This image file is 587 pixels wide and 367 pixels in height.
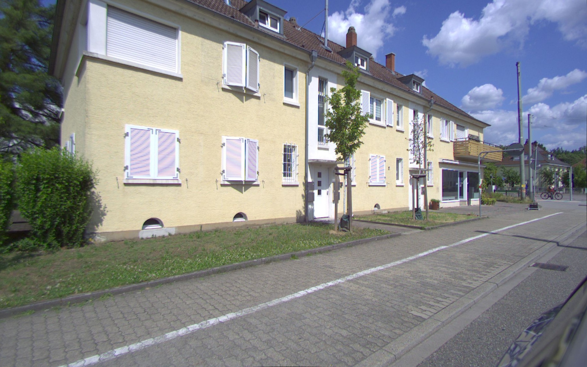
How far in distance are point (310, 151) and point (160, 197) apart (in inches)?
233

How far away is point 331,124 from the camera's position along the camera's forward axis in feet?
28.8

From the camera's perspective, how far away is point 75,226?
659 cm

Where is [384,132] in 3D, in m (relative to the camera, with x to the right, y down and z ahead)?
(4.84, -2.34, 15.44)

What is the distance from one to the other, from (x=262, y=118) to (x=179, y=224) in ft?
14.3

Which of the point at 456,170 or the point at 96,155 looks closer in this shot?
the point at 96,155

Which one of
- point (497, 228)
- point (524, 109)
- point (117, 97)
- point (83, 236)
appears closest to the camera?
point (83, 236)

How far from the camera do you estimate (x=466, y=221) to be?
39.2 feet

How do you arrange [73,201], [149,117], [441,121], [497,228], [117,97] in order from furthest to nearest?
1. [441,121]
2. [497,228]
3. [149,117]
4. [117,97]
5. [73,201]

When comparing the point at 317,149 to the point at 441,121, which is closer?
the point at 317,149

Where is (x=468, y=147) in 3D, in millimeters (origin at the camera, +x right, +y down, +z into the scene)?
(12000, -2120, 20360)

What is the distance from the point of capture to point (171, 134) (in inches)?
334

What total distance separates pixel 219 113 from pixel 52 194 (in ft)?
15.7

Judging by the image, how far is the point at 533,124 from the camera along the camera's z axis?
1179 inches

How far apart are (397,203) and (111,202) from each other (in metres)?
13.2

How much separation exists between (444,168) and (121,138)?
1871 cm

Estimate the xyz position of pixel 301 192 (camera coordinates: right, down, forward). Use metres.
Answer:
(0.47, 0.45, 11.68)

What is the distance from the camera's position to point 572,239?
28.4 ft

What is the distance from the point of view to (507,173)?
7075cm

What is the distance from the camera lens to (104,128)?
745 centimetres

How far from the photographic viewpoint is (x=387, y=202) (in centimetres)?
1550

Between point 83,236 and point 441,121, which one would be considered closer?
point 83,236

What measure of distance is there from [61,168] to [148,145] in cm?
218
